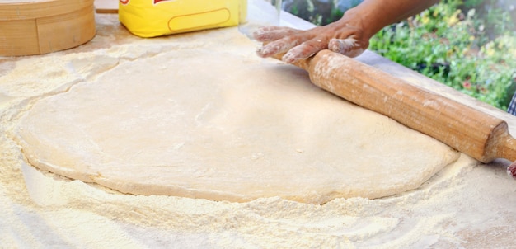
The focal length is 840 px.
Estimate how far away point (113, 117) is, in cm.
103.2
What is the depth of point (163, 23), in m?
1.346
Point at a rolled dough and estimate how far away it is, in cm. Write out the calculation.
Location: (222, 133)
Endpoints: (24, 117), (456, 153)
Size in the image = √((456 - 24)² + (153 - 117)²) = 433 px
Actual size ≈ 52.0 cm
Depth = focal length × actual size / size in the image = 840 × 52.0 / 433 = 100.9 cm
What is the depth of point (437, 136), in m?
1.016
